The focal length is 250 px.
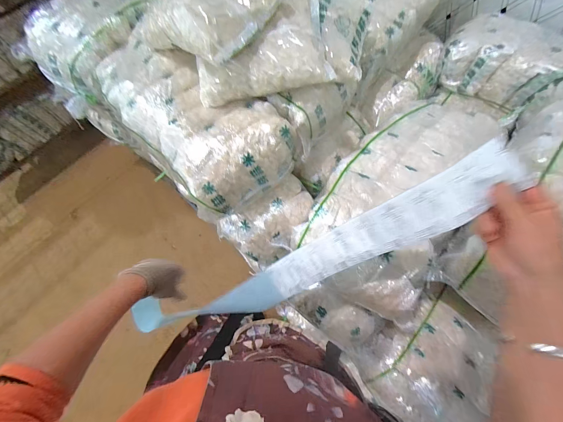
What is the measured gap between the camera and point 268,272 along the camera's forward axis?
1.580 feet

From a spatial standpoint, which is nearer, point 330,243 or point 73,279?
point 330,243

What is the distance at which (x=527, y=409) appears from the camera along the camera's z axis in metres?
0.256

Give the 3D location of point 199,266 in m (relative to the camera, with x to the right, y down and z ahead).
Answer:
(-0.442, 0.297, 1.341)

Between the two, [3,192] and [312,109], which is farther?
[3,192]

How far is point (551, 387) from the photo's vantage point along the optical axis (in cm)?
24.7

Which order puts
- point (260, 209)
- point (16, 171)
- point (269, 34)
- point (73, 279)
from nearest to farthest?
1. point (269, 34)
2. point (260, 209)
3. point (73, 279)
4. point (16, 171)

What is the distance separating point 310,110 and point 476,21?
75.9 centimetres

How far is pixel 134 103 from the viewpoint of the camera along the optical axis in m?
0.597

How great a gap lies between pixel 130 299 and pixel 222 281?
3.251 ft

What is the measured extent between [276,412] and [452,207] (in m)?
0.295

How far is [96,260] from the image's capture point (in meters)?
1.393

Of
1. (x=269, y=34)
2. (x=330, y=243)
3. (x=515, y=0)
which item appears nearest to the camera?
(x=330, y=243)

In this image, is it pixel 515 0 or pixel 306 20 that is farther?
pixel 515 0

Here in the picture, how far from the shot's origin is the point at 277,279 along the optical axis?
18.90 inches

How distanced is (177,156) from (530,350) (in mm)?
641

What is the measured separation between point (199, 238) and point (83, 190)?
29.89 inches

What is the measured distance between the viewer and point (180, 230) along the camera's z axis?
1.366 meters

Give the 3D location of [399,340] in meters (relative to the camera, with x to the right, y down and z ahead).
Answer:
(0.296, 0.326, 0.628)

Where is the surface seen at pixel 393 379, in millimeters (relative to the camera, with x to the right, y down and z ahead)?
(270, 407, 604)

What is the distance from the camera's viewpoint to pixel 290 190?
71.2 centimetres

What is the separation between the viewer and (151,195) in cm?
151.3

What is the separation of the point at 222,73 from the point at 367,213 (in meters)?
0.433
